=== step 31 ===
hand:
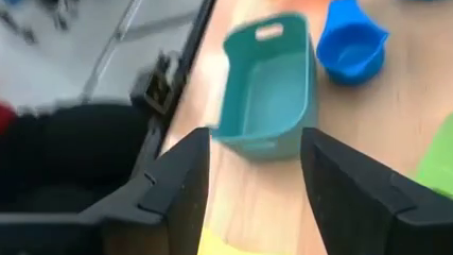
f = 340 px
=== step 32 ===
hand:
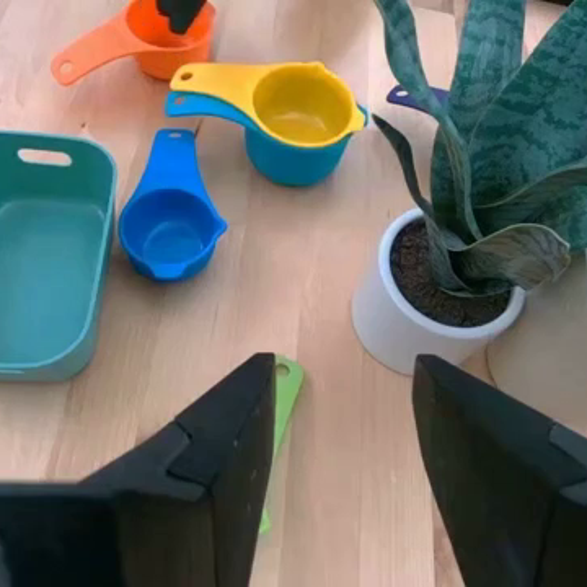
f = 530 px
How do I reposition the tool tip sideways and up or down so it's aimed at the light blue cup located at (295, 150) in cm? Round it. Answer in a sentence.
I'd say 1 cm left and 2 cm up.
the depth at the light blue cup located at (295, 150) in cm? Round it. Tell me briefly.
Depth: 38 cm.
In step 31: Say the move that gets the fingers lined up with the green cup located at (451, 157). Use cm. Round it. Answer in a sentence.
Shift 16 cm right and 8 cm down.
